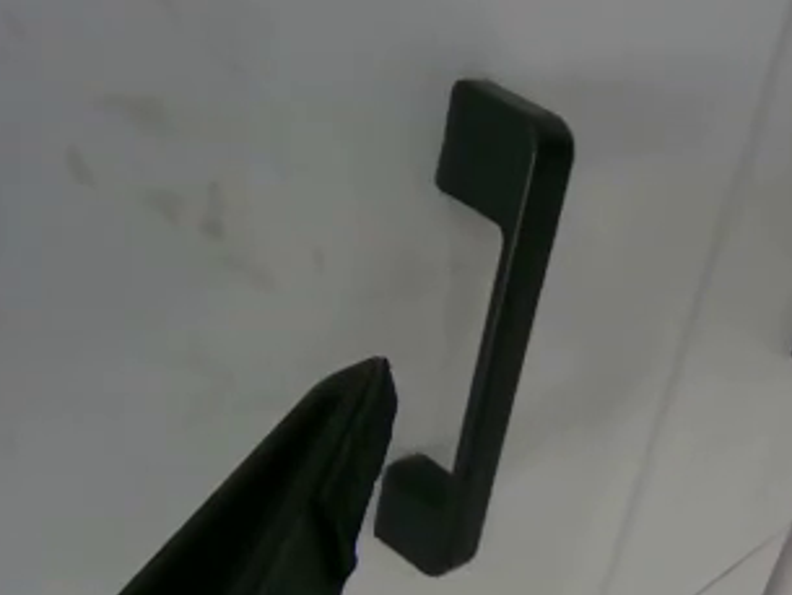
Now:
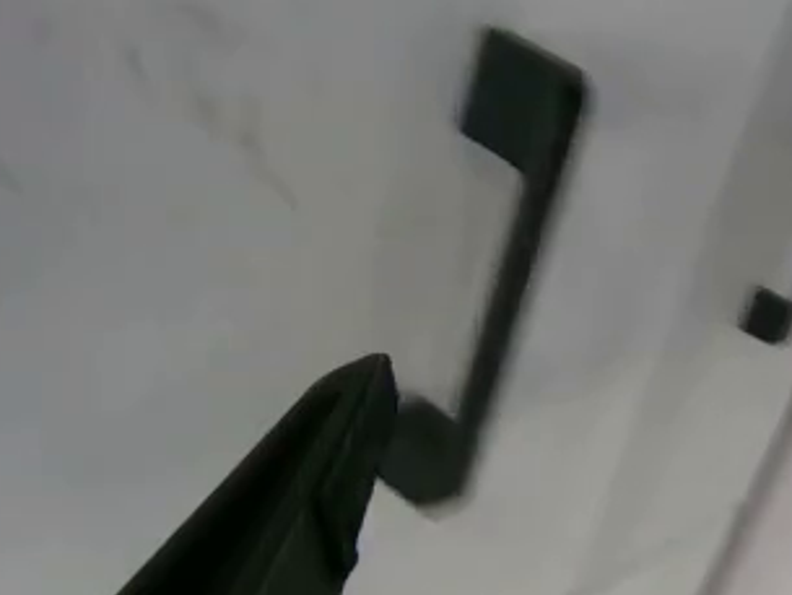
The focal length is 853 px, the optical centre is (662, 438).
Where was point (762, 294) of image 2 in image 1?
out of view
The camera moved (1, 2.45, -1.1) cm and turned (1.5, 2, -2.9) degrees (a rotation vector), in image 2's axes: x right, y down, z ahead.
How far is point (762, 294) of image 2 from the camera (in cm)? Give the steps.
Same point in image 1: out of view, so can't triangulate
Depth ≈ 32.2 cm
